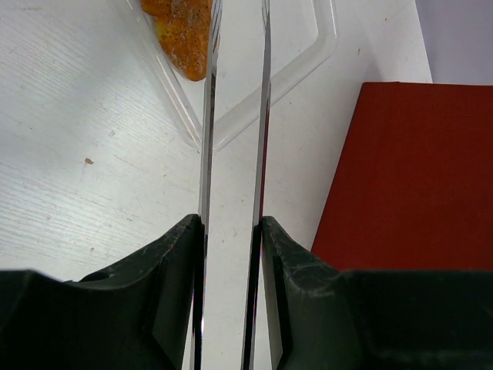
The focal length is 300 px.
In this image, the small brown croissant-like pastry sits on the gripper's left.
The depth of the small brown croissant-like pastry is 239 millimeters.
